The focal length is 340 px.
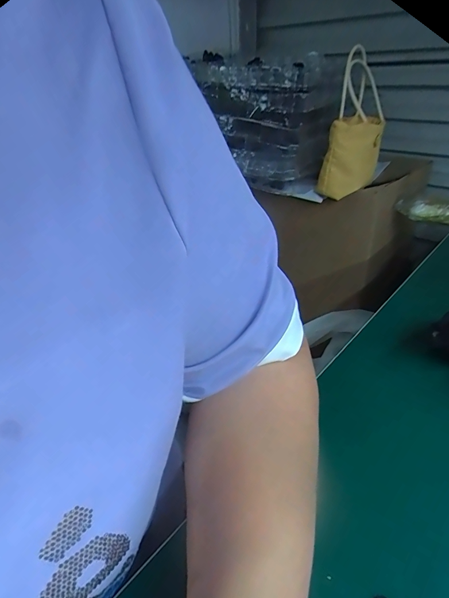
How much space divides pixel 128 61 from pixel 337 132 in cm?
58.3

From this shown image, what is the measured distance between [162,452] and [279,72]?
2.317ft

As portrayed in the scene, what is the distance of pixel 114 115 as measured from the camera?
5.26 inches

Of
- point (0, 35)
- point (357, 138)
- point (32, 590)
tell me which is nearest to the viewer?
point (0, 35)

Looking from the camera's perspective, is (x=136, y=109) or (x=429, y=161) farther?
(x=429, y=161)

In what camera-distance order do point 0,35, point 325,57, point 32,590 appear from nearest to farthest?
point 0,35 < point 32,590 < point 325,57

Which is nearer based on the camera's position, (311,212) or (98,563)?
(98,563)

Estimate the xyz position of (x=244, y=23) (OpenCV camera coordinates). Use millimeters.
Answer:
(59, -801, 989)

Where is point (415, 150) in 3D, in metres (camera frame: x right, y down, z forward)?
(0.477, -0.371, 0.849)

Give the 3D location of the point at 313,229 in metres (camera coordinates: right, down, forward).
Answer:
(0.198, -0.155, 0.762)

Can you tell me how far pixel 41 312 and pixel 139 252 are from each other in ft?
0.148

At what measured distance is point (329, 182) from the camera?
0.670 m

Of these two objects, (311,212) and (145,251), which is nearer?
(145,251)

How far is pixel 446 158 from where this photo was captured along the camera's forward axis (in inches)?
32.44

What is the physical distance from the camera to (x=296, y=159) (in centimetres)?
65.7

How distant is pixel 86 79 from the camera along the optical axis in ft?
0.418

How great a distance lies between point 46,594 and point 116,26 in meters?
0.236

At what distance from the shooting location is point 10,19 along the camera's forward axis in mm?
116

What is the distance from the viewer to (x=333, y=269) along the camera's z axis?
0.800 meters

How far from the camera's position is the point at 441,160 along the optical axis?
0.841 m

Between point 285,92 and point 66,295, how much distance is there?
0.666 m

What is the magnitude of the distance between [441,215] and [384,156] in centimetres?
34.4

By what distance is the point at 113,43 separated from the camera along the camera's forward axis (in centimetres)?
13.0
